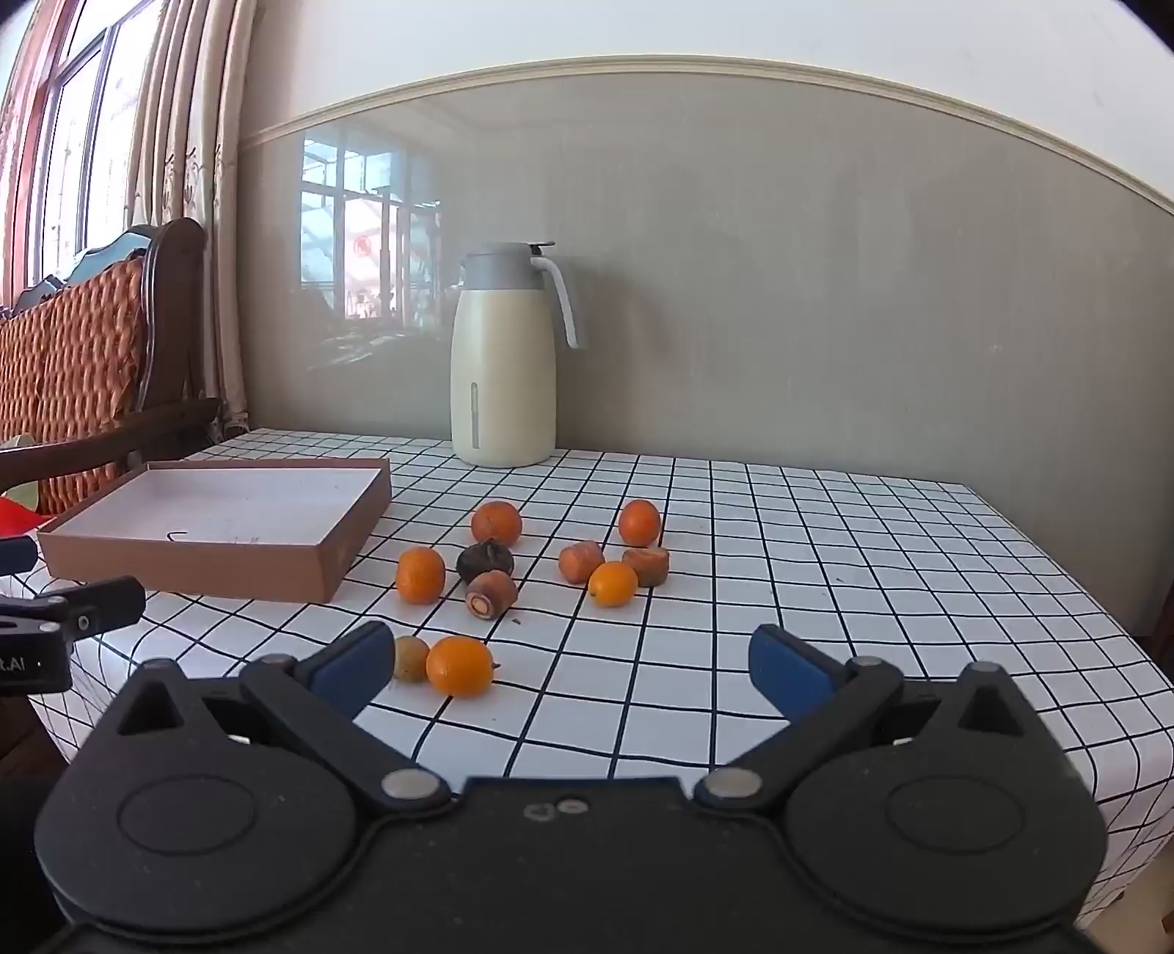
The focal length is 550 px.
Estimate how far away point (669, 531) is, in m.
0.504
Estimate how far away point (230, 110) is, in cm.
65.7
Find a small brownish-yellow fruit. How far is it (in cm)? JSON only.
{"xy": [409, 647], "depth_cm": 29.1}
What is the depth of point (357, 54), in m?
0.655
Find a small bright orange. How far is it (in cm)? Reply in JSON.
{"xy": [458, 664], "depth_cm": 27.5}
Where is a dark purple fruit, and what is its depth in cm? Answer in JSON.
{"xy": [478, 558], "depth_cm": 39.6}
